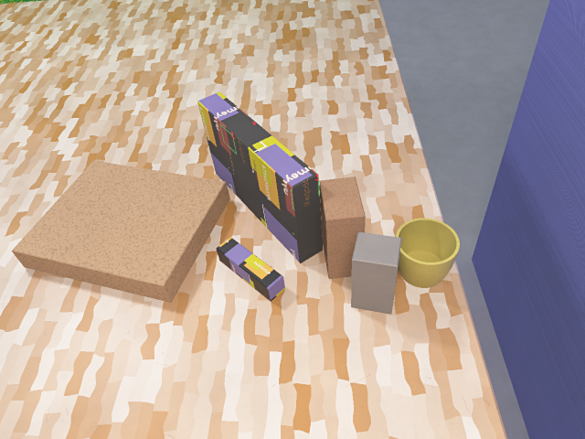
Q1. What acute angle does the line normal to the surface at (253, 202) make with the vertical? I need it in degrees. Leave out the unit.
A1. 90

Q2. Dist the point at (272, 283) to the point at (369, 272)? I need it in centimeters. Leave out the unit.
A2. 8

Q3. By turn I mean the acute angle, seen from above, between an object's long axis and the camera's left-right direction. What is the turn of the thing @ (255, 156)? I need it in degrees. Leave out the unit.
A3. 55

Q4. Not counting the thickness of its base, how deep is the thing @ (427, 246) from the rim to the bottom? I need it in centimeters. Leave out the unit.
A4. 3

